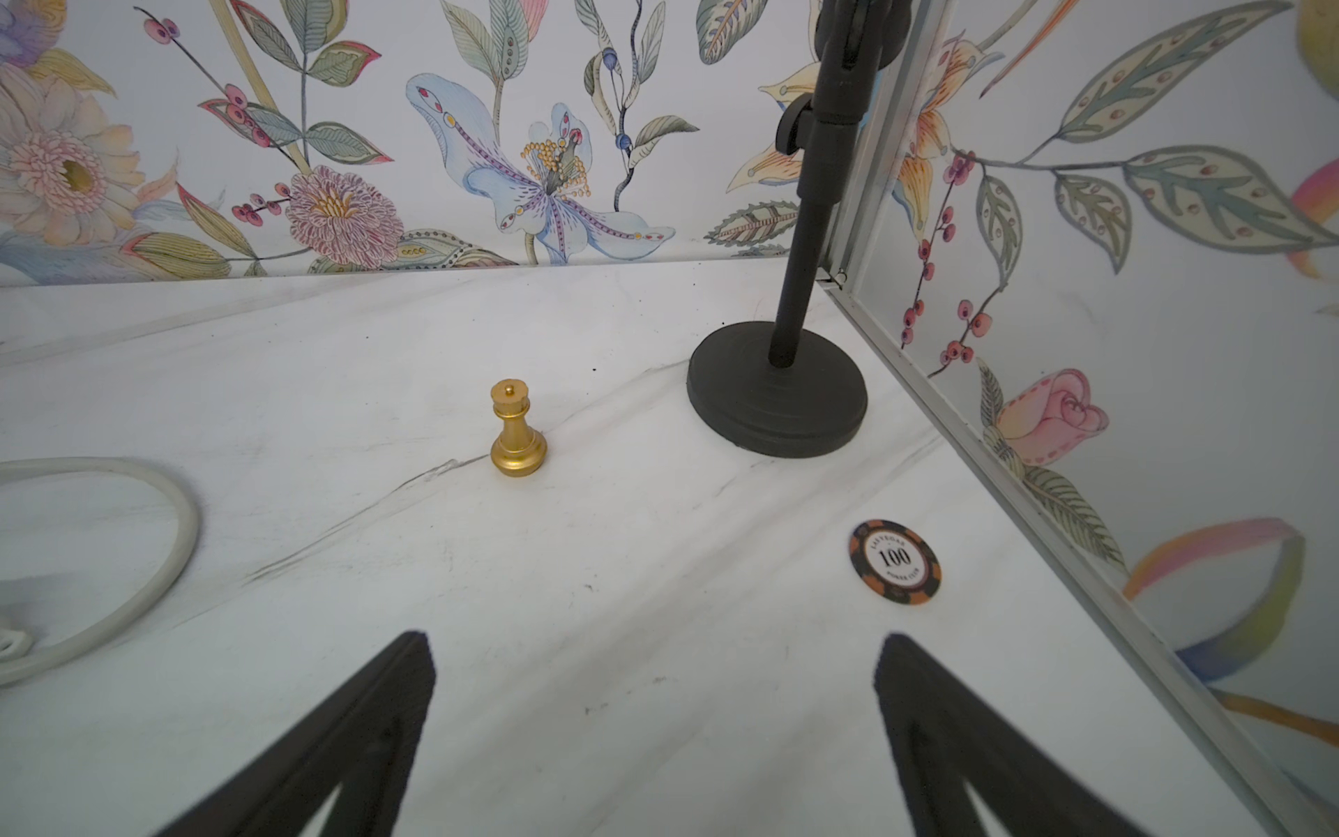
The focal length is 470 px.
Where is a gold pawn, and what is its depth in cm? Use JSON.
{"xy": [518, 448], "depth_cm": 24.5}
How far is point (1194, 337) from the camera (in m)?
0.233
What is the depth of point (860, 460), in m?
0.272
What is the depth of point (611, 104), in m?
0.391
